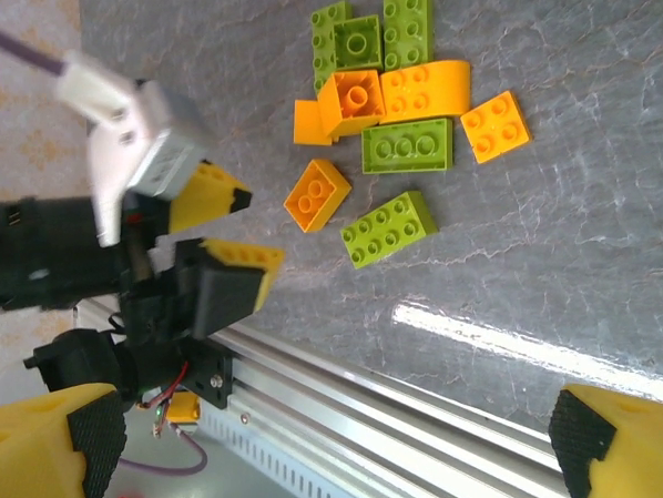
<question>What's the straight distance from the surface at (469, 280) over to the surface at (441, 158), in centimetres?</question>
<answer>A straight line from the surface at (469, 280) to the surface at (441, 158) would be 8.1 centimetres long.</answer>
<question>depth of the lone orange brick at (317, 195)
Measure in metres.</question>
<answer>In camera coordinates, the lone orange brick at (317, 195) has a depth of 0.329 metres.</answer>
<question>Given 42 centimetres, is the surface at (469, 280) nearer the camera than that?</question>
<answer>Yes</answer>
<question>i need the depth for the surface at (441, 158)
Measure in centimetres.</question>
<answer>From the viewpoint of this photo, the surface at (441, 158) is 27.6 centimetres away.</answer>
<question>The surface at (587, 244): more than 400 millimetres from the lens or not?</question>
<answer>No</answer>
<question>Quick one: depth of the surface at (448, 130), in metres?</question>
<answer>From where the picture was taken, the surface at (448, 130) is about 0.265 metres away.</answer>
